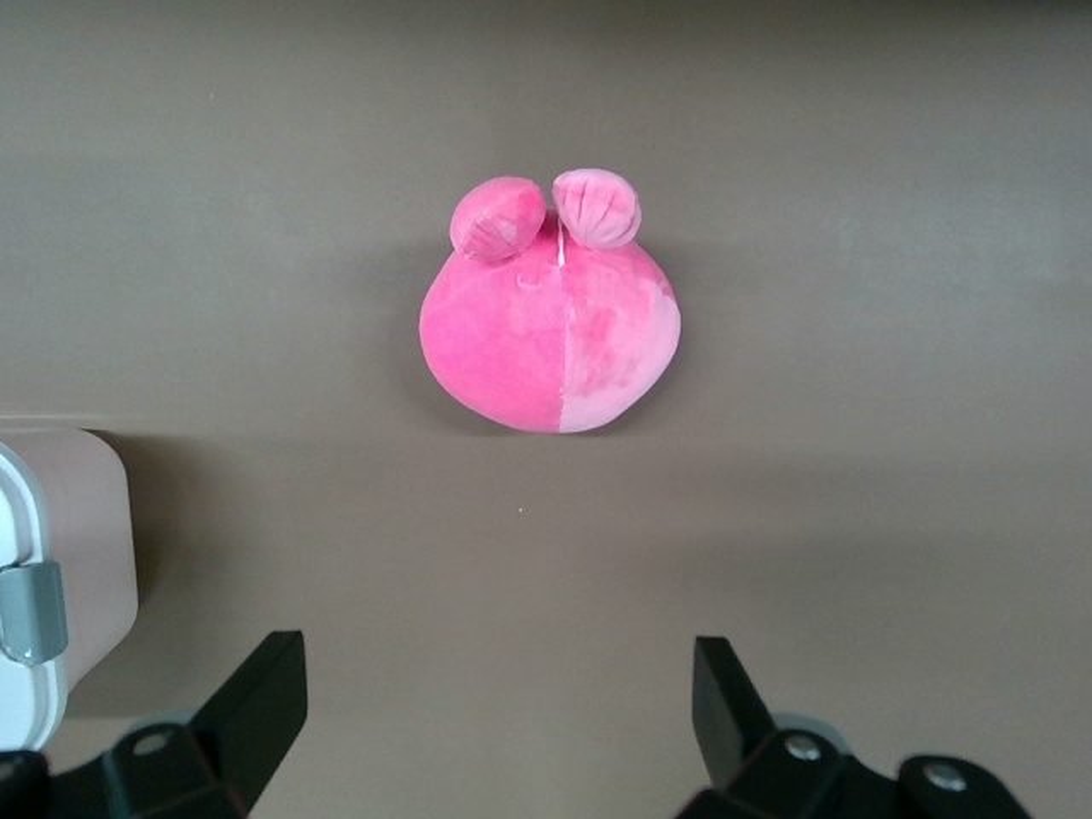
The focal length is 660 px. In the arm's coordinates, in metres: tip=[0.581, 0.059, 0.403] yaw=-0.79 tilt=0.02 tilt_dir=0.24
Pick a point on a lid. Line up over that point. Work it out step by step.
Lid: pixel (31, 598)
Going straight down, the gripper lands at: (528, 434)
Error right in the picture: about -0.314 m
Error up in the picture: about -0.078 m
Picture right, in the arm's axes = (cos(yaw), sin(yaw)) = (cos(-0.79), sin(-0.79)) = (0.704, -0.710)
Picture up, in the arm's axes = (-sin(yaw), cos(yaw)) = (0.710, 0.704)
Move = error right * picture right + error up * picture up = -0.314 * (0.704, -0.710) + (-0.078) * (0.710, 0.704) = (-0.276, 0.168) m
Target = tip + move = (0.581, 0.059) + (-0.276, 0.168) = (0.305, 0.227) m
Distance to move = sqrt((-0.276)^2 + 0.168^2) = 0.323 m
Already lined up (within 0.02 m)? 0.323 >= 0.02, so no
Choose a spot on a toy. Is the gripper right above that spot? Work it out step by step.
Toy: pixel (548, 314)
Going straight down, the gripper lands at: (528, 434)
Error right in the picture: about 0.015 m
Error up in the picture: about 0.095 m
Picture right, in the arm's axes = (cos(yaw), sin(yaw)) = (cos(-0.79), sin(-0.79)) = (0.704, -0.710)
Picture up, in the arm's axes = (-sin(yaw), cos(yaw)) = (0.710, 0.704)
Move = error right * picture right + error up * picture up = 0.015 * (0.704, -0.710) + 0.095 * (0.710, 0.704) = (0.078, 0.056) m
Target = tip + move = (0.581, 0.059) + (0.078, 0.056) = (0.659, 0.115) m
Distance to move = sqrt(0.078^2 + 0.056^2) = 0.096 m
Lined up (within 0.02 m)? 0.096 >= 0.02, so no
